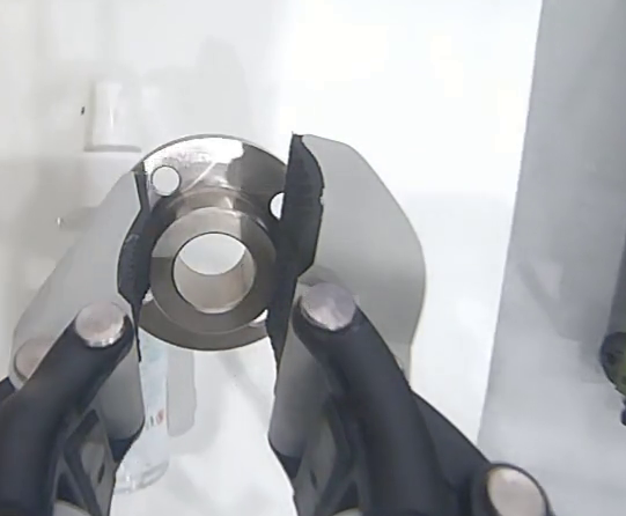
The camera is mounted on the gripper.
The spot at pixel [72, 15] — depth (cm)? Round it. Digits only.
20
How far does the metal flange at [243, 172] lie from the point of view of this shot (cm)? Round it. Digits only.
12
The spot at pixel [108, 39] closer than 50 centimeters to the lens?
Yes.
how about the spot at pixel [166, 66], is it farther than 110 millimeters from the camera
Yes.
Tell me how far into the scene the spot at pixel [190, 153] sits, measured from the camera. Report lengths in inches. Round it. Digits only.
5
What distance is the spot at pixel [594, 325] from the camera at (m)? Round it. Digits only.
0.86
